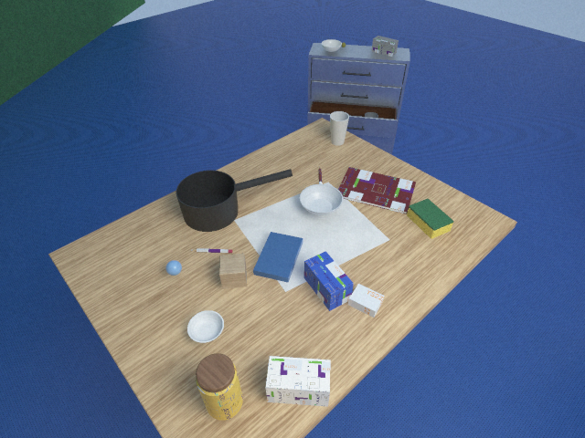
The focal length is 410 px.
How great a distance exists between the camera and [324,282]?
0.950m

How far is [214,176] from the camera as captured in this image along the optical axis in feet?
4.054

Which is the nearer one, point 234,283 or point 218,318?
point 218,318

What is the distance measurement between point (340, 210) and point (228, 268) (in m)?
0.412

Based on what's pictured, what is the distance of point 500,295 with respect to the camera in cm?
195.9

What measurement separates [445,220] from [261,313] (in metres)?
0.574

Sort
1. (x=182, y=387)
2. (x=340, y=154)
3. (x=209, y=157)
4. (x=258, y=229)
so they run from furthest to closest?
(x=209, y=157) → (x=340, y=154) → (x=258, y=229) → (x=182, y=387)

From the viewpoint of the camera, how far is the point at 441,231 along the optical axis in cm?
113.5

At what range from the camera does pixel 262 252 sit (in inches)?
42.69

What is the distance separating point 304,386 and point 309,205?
1.934 ft

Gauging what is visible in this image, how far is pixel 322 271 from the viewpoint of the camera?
974mm

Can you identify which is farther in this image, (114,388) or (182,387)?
(114,388)

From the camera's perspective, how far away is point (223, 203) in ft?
3.678

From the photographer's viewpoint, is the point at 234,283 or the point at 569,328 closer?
the point at 234,283

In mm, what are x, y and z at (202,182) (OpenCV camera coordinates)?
(-276, -114, 1244)

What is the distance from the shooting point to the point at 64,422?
156.0cm

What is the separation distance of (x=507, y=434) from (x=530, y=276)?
832 mm

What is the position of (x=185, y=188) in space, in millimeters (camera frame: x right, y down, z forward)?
(-320, -91, 1209)

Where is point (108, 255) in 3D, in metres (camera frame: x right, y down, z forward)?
(-0.504, 0.099, 1.111)

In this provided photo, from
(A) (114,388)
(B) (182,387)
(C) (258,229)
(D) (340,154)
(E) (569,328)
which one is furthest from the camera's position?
(E) (569,328)

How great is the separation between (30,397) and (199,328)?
3.875ft

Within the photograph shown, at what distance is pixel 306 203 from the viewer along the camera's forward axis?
1.237 meters

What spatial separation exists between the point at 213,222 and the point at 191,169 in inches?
65.26
